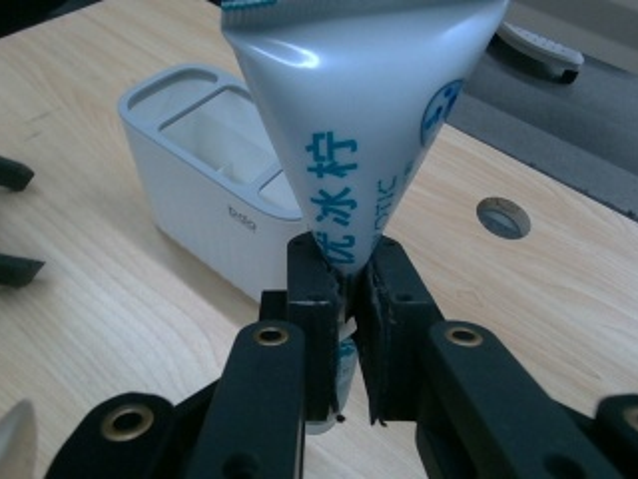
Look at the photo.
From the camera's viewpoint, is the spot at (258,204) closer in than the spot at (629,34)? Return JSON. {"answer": true}
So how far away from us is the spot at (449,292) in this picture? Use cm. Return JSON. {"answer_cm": 34.2}
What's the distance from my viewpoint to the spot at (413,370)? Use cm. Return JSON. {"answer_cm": 7.9}
